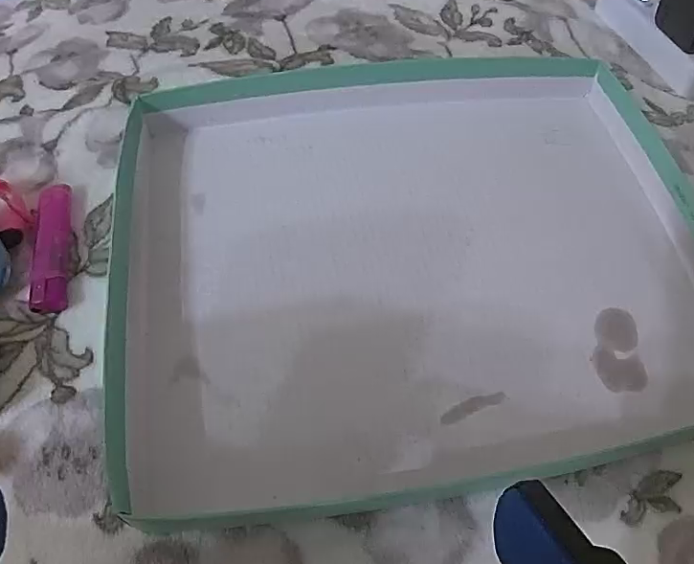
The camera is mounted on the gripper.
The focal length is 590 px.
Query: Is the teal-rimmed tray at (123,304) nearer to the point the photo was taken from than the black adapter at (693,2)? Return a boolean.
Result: True
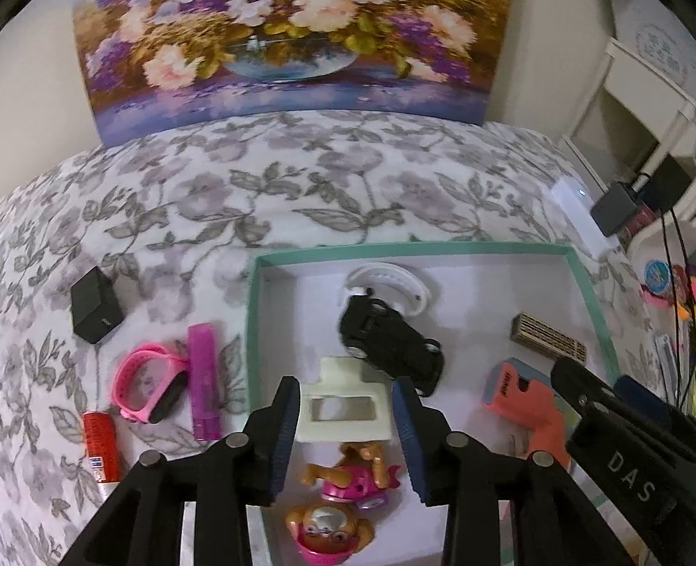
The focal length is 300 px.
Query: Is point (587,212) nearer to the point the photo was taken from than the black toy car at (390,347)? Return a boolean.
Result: False
